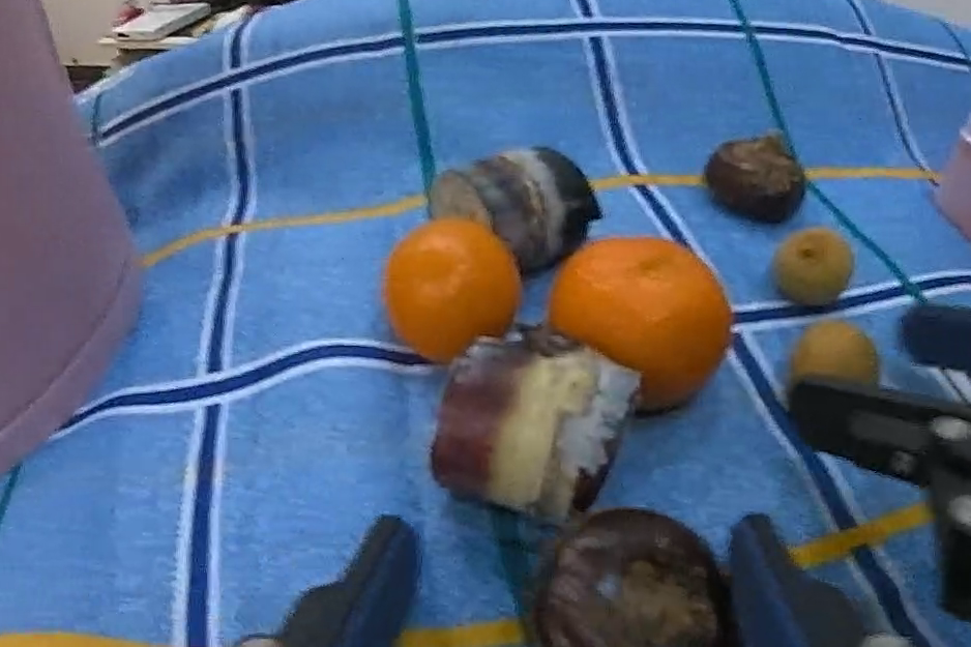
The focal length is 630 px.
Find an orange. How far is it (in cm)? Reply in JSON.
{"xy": [637, 299], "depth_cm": 14.7}
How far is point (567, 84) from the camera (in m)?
0.247
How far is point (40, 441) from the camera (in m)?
0.146
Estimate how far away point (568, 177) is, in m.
0.183
